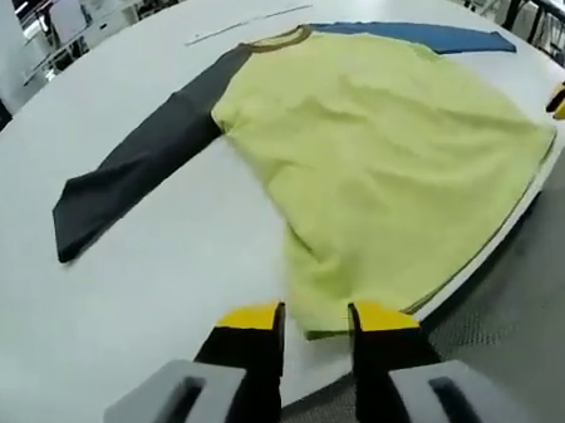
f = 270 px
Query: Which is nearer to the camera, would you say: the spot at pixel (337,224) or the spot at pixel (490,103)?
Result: spot at pixel (337,224)
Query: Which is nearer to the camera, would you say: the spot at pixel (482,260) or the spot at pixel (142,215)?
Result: spot at pixel (482,260)
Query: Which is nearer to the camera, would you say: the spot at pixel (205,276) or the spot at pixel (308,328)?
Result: spot at pixel (308,328)
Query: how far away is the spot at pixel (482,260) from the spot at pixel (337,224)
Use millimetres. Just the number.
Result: 123
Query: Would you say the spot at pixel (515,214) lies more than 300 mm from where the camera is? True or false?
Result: False
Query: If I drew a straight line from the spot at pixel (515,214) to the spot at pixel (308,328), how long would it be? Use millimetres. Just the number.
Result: 205
